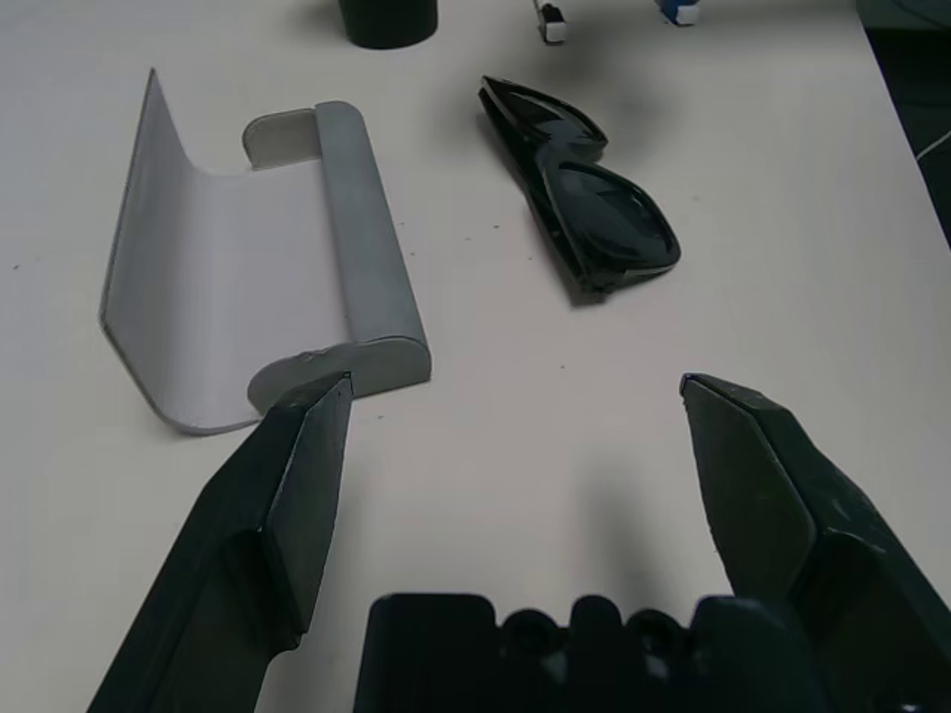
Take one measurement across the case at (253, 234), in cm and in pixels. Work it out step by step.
Actual size ≈ 9.5 cm
Opposite edges: (107, 271), (386, 201)
Apparent size = √((386 - 107)² + (271 - 201)²) = 288 px
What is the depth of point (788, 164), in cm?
25.5
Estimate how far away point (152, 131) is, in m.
0.221
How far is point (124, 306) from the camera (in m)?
0.163
